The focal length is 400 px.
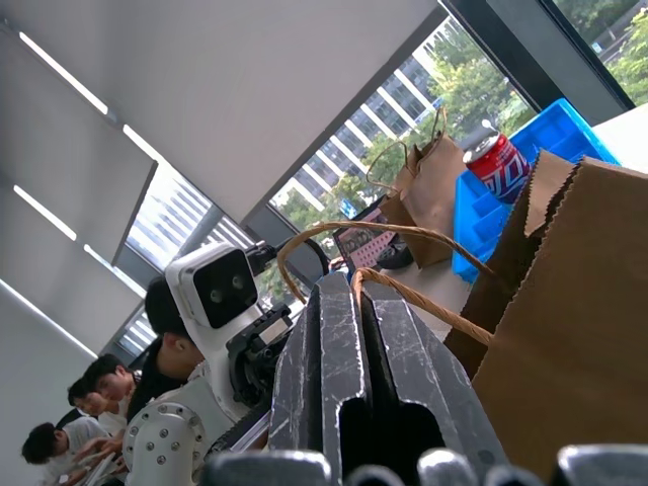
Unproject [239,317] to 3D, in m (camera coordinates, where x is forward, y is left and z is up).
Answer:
(0.258, 0.051, -0.048)

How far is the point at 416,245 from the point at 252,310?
500 mm

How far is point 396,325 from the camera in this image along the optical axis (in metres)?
0.073

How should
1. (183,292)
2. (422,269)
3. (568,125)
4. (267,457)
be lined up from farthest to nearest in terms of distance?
(422,269) > (568,125) > (183,292) > (267,457)

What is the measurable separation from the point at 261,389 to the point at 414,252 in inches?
20.40

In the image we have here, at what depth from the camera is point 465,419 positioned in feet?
0.191

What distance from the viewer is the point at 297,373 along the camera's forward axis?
64mm

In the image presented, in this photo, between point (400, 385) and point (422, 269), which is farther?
point (422, 269)

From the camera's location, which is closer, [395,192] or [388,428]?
[388,428]

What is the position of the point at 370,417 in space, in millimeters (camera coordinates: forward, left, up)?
(61, -8, -27)

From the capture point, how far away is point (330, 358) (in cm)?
6.4

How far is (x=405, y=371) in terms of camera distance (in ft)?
0.209

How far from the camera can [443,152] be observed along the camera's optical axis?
2.299 feet

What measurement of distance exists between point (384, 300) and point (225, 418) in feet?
0.770

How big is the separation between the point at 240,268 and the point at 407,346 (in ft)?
0.644

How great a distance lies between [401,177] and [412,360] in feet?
2.070

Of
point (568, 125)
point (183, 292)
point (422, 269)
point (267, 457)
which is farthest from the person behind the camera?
point (422, 269)

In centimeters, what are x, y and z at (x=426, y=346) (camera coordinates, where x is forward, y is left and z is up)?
(6.9, -1.9, -1.8)

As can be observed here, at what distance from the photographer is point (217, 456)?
5.0 centimetres

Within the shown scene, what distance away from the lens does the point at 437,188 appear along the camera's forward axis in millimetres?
683

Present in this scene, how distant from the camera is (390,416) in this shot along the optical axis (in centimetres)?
6.2

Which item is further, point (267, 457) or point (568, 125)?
point (568, 125)

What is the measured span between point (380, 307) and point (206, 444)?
0.240m
